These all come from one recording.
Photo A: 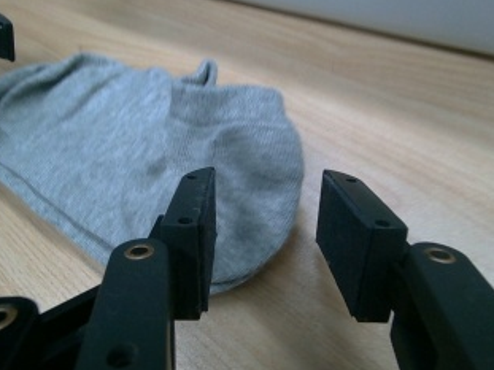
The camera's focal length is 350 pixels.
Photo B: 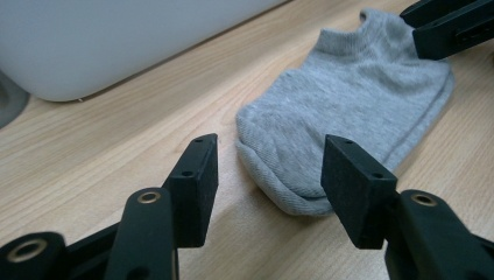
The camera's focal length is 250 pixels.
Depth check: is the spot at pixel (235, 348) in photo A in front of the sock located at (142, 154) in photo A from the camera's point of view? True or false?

True

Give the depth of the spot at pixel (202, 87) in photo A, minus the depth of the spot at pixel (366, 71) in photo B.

-2.2in

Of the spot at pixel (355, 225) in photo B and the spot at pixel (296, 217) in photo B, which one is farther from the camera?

The spot at pixel (296, 217) in photo B

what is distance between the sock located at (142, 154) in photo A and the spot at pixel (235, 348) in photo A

3.0in

